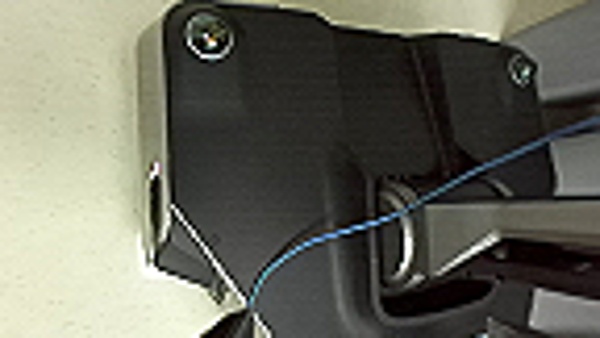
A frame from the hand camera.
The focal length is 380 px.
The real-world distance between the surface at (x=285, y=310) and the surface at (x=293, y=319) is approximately 1.4 centimetres.
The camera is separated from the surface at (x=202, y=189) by 43.6 centimetres.
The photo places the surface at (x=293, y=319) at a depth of 43.3 centimetres.
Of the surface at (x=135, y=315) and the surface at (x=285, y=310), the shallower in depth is the surface at (x=285, y=310).
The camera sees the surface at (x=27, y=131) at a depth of 63.8 centimetres.
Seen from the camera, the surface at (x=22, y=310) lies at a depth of 62.9 centimetres.
